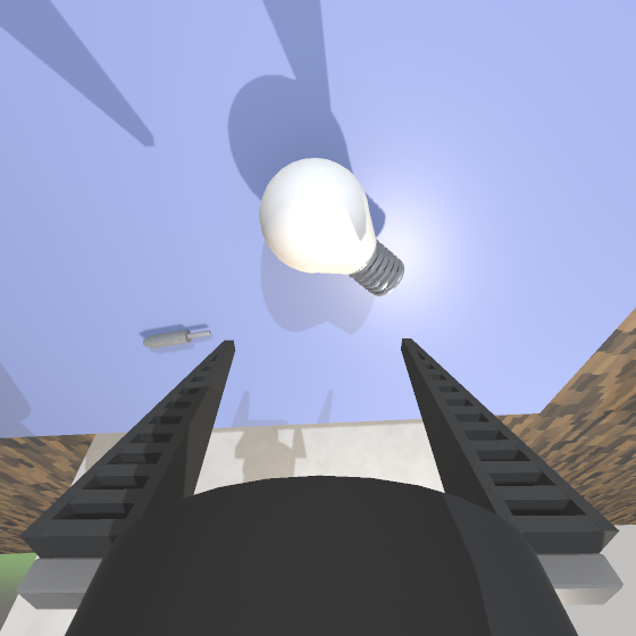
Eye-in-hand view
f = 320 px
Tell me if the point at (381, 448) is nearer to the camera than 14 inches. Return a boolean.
false
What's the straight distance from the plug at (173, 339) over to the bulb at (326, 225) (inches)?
6.7 inches
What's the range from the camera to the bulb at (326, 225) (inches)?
5.4 inches
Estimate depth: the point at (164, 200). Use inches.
7.1 inches
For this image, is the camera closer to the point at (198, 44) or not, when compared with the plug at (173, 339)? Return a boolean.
true
